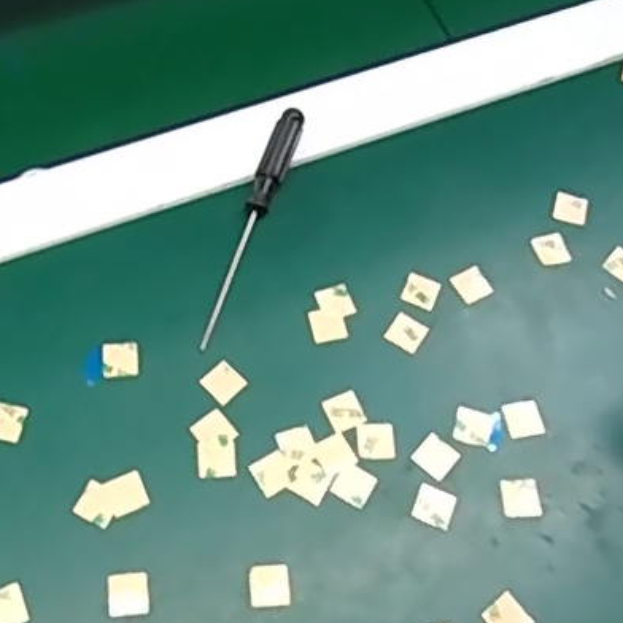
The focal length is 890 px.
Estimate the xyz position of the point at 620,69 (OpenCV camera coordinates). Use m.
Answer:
(0.166, -0.131, 0.493)

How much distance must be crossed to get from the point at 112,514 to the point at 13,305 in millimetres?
107

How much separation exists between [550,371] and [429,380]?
56 millimetres

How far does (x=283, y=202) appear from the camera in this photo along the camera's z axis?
0.429 meters

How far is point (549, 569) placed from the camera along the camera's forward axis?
373 mm

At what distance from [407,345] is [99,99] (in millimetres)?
225

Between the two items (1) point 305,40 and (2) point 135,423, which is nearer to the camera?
(2) point 135,423

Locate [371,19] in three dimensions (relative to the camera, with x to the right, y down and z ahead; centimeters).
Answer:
(3.2, -15.8, 48.1)

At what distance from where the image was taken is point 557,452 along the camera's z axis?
0.395m

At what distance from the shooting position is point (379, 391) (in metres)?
0.396

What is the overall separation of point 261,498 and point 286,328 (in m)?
0.078

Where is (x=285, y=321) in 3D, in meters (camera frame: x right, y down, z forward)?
(-0.012, 0.005, 0.407)

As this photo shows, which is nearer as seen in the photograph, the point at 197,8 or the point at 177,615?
the point at 177,615

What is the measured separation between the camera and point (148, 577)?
353mm

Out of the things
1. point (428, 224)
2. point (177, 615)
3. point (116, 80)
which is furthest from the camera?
point (116, 80)

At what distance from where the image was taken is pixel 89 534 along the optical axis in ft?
1.170

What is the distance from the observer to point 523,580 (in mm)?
370

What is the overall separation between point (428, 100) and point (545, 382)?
313 millimetres

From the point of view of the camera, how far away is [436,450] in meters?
0.388

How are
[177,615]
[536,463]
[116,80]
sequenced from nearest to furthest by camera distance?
[177,615], [536,463], [116,80]

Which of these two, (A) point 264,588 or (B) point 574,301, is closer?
(A) point 264,588

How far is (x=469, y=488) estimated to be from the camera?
0.383 m

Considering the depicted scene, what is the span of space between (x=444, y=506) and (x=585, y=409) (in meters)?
0.082
